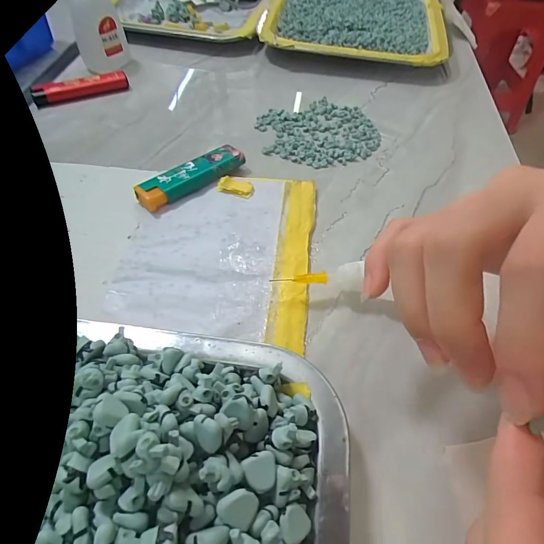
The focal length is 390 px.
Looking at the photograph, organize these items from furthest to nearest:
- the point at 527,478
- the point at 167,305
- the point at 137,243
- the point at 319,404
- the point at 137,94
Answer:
the point at 137,94 > the point at 137,243 > the point at 167,305 > the point at 319,404 > the point at 527,478

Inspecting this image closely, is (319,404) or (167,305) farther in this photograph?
(167,305)

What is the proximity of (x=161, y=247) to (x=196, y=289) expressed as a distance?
3.9cm

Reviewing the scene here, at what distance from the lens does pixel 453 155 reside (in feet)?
0.992

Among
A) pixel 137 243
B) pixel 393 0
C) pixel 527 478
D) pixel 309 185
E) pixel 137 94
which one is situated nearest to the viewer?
pixel 527 478

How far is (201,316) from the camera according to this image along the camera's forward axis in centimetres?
20.5

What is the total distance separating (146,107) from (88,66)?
0.094 meters

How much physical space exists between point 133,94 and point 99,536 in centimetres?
34.9

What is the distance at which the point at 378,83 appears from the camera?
37.0cm

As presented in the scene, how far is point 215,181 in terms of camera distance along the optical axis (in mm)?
268

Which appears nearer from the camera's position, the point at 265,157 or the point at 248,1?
the point at 265,157

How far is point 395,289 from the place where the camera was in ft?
0.462

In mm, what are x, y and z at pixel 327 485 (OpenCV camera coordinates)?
(20, 78, 143)

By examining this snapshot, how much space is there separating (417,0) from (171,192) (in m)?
0.445

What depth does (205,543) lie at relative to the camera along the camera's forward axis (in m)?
0.110

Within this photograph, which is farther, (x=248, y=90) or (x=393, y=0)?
(x=393, y=0)

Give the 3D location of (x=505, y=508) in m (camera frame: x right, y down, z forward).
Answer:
(0.060, 0.061, 0.100)

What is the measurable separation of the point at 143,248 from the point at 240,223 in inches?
2.40

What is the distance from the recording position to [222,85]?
0.365m

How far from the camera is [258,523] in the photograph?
0.122 m

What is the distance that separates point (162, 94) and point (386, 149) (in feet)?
0.672

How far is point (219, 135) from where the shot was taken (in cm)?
31.5

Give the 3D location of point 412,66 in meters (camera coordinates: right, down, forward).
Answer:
(0.133, -0.194, 0.367)
